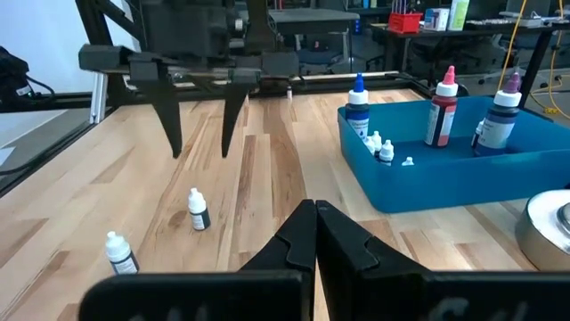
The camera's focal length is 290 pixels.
- Which half of the frame is the better place to drop a tool that must not touch the white cap seen at [197, 201], right or left? Answer in JSON.
- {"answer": "right"}
- For the part of the blue bin seen at [454, 178] to be kept by the crop, which half of the frame should be trimmed off, right or left? Answer in JSON.
- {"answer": "left"}
